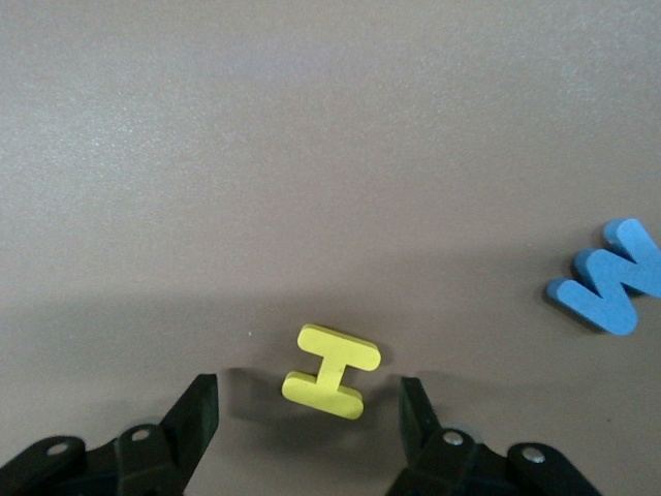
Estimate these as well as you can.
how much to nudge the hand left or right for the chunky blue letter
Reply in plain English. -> Maybe 10.8 cm right.
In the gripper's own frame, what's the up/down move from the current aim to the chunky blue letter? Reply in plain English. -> That's 4.6 cm up, gripper frame.
